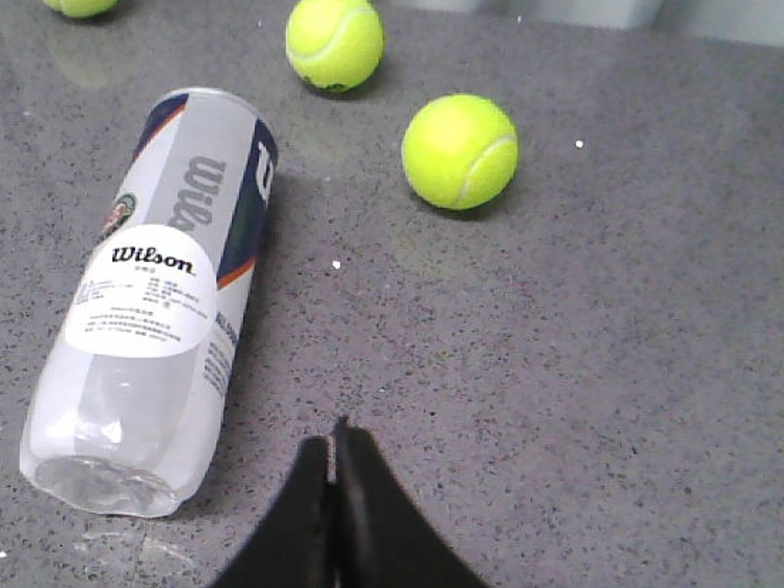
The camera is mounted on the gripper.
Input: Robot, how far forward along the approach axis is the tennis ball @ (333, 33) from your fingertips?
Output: Around 15.4 in to go.
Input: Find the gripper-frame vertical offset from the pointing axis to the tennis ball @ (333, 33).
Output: About 2.7 in up.
